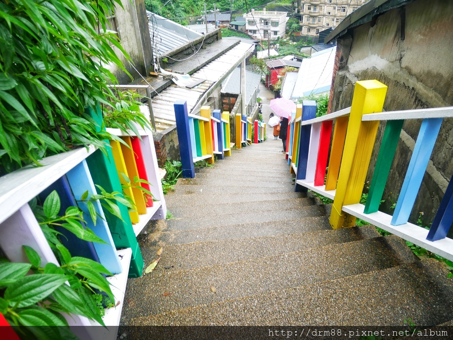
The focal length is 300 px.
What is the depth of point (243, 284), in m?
1.651
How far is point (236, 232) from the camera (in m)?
2.215
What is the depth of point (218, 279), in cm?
168.0
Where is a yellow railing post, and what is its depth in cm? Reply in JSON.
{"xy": [357, 149], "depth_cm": 181.3}
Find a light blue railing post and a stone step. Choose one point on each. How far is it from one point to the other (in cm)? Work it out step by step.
Light blue railing post: at (416, 170), depth: about 148.0 cm
Stone step: at (260, 274), depth: about 170.4 cm
Gap in the image plane: about 96.4 cm
Depth gap = 170.4 - 148.0 = 22.4 cm
Distance = sqrt(gap in the image plane^2 + depth gap^2) = sqrt(96.4^2 + 22.4^2) = 99.0 cm
